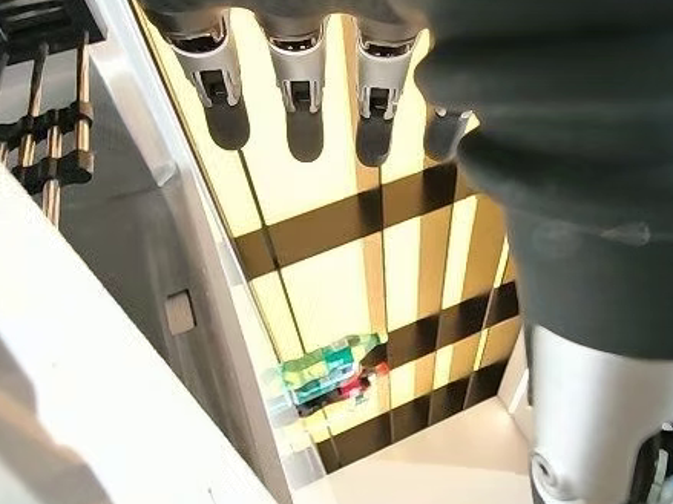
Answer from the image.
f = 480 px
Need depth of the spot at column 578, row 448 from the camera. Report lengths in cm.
7.6
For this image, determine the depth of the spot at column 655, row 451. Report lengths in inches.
2.8
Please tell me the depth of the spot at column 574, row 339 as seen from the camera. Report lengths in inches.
2.5
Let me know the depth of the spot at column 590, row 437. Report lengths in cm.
7.3
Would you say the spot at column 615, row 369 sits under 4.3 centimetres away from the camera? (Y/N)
N.
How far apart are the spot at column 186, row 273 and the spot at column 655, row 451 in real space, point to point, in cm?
39.2
